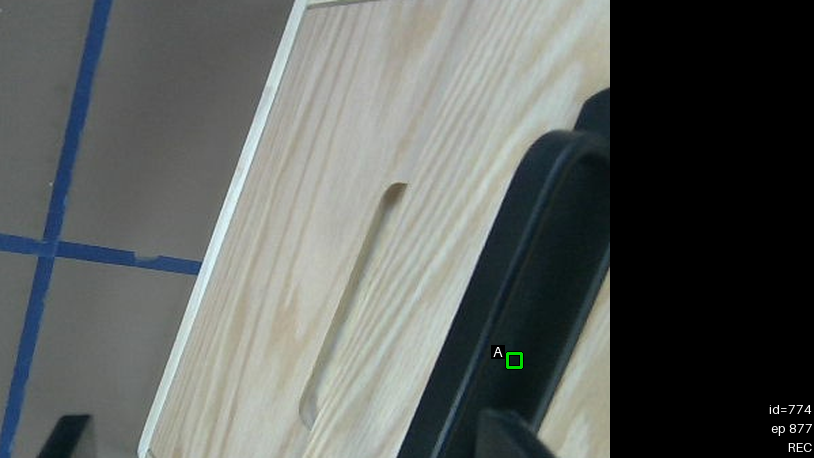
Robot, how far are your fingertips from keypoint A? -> approximately 0.088 metres
